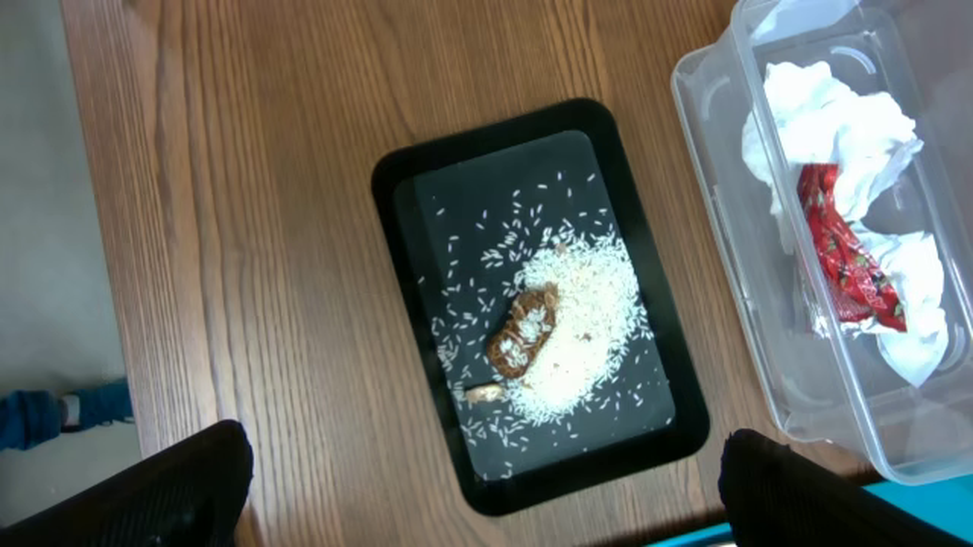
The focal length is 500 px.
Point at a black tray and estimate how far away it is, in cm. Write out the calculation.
Position in the image: (458, 215)
Opposite edges: (486, 126), (595, 485)
Size in pixels = sqrt((595 - 486)^2 + (485 - 126)^2) = 375 px
True size ≈ 28.9 cm
Distance from the camera = focal length * true size / size in pixels = 500 * 28.9 / 375 = 38.5 cm
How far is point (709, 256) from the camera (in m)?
0.399
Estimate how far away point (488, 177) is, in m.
0.397
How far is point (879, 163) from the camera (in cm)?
37.5
